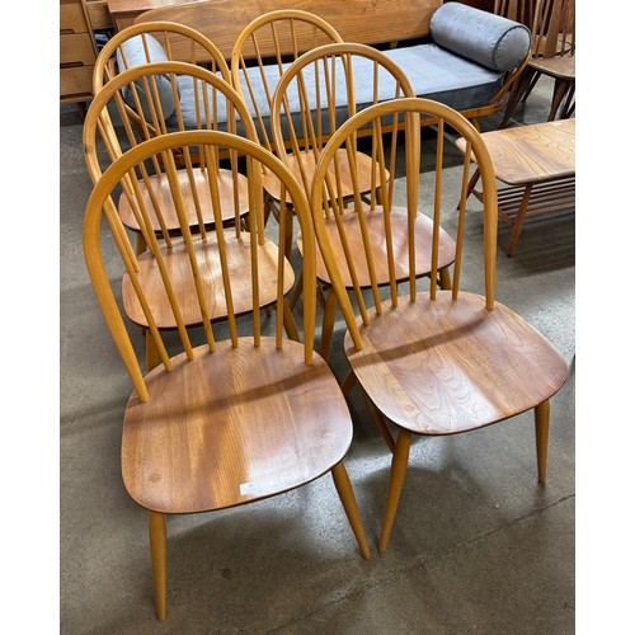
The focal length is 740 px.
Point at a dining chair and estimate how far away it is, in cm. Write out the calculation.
Pixel: (225, 375)
Endpoints: (168, 135), (274, 542)
Size in the image = sqrt((274 - 168)^2 + (542 - 135)^2) = 421 px
Actual size: about 76.8 cm
Depth = focal length * actual size / size in the image = 740 * 76.8 / 421 = 135.0 cm
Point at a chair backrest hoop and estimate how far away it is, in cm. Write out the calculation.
Pixel: (112, 184)
Endpoints: (89, 271), (300, 187)
Size in the image = sqrt((300 - 89)^2 + (271 - 187)^2) = 227 px
Actual size: about 39.1 cm
Depth = focal length * actual size / size in the image = 740 * 39.1 / 227 = 127.5 cm
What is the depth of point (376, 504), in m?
1.63
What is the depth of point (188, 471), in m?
1.28
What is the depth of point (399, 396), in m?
1.39
